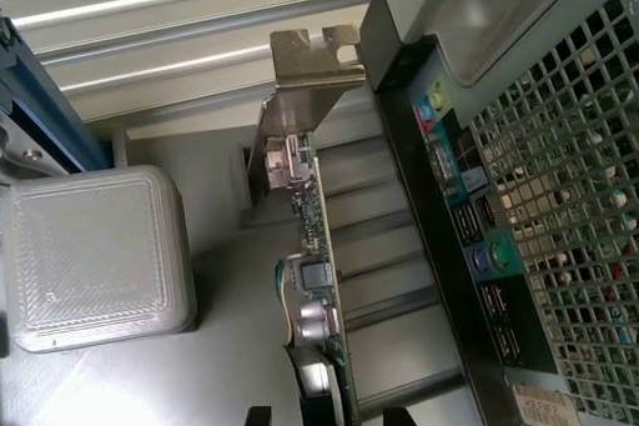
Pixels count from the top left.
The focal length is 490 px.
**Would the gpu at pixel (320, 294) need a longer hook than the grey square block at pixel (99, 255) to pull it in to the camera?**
Yes.

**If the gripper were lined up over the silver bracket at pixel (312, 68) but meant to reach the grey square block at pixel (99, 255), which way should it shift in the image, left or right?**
Left.

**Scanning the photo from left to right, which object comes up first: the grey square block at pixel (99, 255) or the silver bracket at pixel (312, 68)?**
The grey square block.

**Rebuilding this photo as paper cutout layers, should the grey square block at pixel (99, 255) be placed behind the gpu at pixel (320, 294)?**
No.

